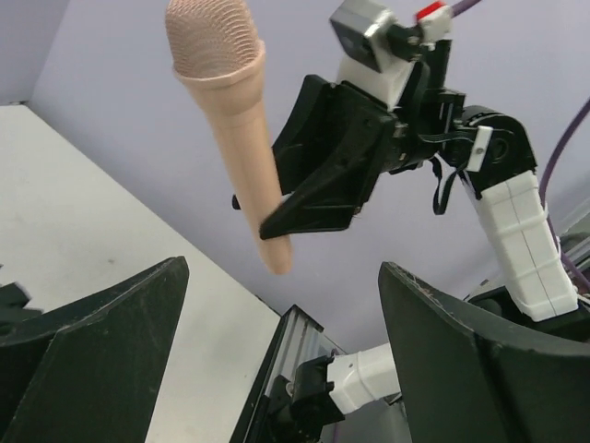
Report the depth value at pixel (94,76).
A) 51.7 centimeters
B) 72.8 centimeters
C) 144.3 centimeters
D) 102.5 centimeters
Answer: B
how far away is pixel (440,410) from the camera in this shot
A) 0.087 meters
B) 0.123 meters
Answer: A
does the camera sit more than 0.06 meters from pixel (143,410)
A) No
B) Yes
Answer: B
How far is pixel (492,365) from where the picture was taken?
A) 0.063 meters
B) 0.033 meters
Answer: A
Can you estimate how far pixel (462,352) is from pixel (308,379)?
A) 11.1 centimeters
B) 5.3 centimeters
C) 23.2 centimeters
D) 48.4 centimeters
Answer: D
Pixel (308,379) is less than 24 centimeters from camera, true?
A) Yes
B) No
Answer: B
